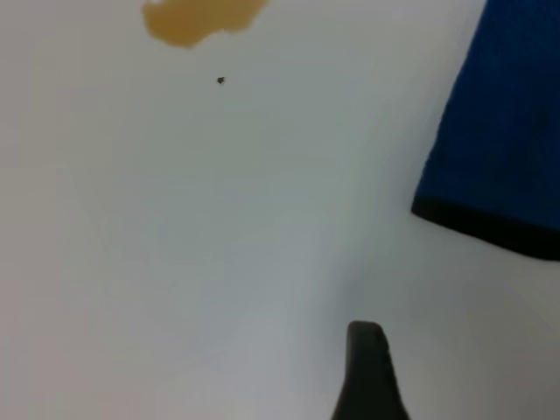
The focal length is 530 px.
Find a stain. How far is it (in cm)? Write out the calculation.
Location: (201, 19)
Edge pixels: (144, 24), (249, 24)
Apparent span = 249 - 144 = 105 px
Actual span ≈ 6.2 cm
Distance = focal length × actual span / apparent span = 530 × 6.2 / 105 = 31.3 cm
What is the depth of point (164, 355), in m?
0.290
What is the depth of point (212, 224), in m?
0.296
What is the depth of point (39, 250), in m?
0.304
